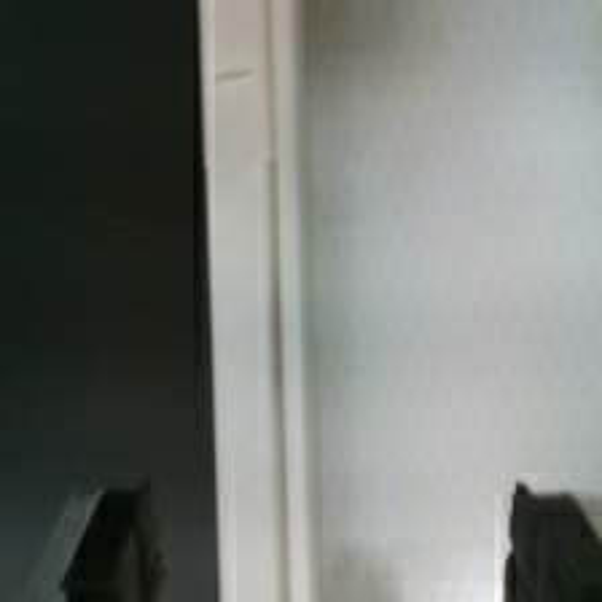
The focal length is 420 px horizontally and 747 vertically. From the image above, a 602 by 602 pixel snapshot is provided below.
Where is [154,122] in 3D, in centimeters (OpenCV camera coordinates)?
(-6.1, -4.0, 17.2)

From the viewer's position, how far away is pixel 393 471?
0.168 metres

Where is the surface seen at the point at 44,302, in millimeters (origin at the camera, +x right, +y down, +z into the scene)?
(-116, 2, 189)

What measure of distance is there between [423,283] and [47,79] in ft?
0.528

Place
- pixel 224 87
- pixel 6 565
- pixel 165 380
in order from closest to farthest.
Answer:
pixel 224 87 → pixel 165 380 → pixel 6 565

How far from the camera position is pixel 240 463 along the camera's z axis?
0.483ft

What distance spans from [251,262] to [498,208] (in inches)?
3.50

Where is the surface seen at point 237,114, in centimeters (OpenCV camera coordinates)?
(-2.2, -3.3, 13.7)

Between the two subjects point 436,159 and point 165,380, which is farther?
point 165,380

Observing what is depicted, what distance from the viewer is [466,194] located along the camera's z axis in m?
0.154

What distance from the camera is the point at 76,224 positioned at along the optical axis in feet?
0.599

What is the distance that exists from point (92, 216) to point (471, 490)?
0.167m

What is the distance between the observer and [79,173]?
18.0cm

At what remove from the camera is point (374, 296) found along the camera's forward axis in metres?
0.163

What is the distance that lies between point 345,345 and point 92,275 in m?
0.110

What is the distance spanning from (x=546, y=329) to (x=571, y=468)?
0.103ft

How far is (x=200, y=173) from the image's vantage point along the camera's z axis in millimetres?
170

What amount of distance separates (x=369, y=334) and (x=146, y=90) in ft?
0.344

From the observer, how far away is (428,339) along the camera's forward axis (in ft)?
0.529

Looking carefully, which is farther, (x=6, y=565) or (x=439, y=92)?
(x=6, y=565)

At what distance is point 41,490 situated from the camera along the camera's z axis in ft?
0.650

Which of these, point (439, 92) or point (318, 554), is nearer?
point (439, 92)

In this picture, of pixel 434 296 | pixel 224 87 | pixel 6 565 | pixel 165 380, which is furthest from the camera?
pixel 6 565
